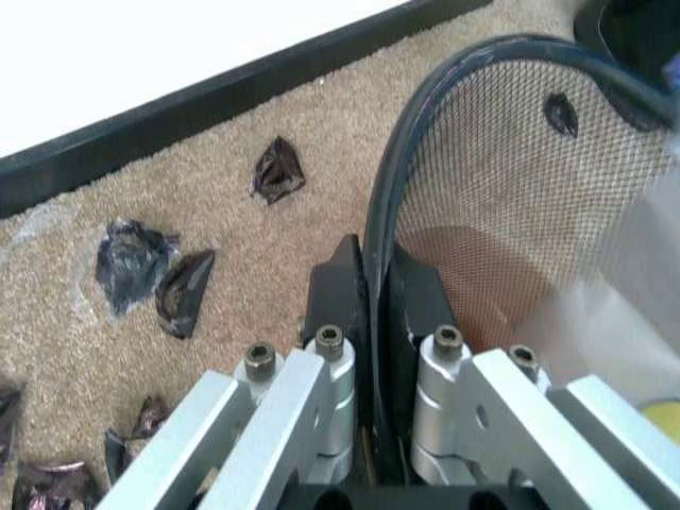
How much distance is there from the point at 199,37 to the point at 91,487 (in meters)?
0.293

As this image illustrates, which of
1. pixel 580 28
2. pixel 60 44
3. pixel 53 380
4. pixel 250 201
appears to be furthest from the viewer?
pixel 580 28

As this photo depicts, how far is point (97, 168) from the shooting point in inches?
12.57

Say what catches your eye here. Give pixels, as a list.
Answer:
- bag (626,299)
- bin (498,181)

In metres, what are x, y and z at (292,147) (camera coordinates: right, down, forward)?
(-0.054, -0.098, 0.403)

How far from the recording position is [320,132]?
42.0 centimetres

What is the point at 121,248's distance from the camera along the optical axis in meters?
0.320

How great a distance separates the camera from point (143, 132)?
325 mm

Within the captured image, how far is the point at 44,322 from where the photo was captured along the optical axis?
0.954ft

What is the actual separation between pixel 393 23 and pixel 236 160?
254 millimetres

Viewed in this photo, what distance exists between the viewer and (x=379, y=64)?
47.5cm

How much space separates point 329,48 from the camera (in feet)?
1.347

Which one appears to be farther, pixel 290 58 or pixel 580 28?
pixel 580 28

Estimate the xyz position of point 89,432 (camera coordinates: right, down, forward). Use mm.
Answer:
(-208, 109, 285)

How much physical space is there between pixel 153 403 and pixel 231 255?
0.123m

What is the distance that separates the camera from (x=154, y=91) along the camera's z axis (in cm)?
30.4

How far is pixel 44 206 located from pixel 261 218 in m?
0.195

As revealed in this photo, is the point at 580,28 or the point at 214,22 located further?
the point at 580,28
